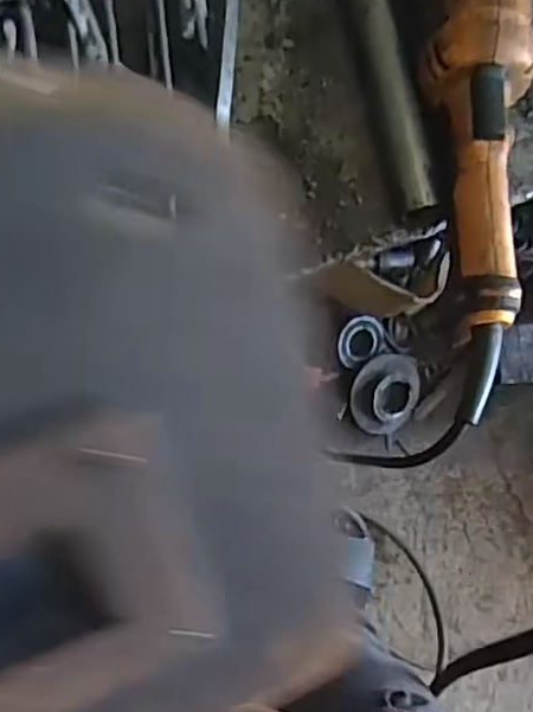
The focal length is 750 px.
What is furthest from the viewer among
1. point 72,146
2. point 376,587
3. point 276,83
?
point 376,587

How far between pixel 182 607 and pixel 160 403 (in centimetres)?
5.9

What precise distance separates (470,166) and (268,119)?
12.0 cm

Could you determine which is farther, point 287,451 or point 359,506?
point 359,506

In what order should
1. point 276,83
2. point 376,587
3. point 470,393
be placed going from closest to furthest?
point 470,393 → point 276,83 → point 376,587

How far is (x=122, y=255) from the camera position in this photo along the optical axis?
0.471ft

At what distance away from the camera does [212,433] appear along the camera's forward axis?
0.546ft

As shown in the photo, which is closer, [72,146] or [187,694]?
[72,146]

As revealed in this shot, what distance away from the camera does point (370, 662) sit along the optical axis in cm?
59.0

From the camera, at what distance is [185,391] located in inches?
6.29

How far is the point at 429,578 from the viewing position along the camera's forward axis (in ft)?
4.095

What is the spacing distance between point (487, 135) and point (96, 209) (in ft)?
1.002

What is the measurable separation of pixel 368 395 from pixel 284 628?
106.2cm

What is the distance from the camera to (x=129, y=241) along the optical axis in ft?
0.471

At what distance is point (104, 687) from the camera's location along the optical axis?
0.619 ft

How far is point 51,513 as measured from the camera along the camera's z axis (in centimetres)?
15.8

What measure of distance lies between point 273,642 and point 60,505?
0.279 feet

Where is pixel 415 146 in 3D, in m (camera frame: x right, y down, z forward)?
(0.080, -0.112, 0.419)

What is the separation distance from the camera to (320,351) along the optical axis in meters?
1.204

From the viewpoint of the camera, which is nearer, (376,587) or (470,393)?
(470,393)

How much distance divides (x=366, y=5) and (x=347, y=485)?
0.930m

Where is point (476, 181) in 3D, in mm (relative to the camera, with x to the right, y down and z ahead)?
(108, -88, 395)

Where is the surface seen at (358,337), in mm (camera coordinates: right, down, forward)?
(150, -28, 1234)
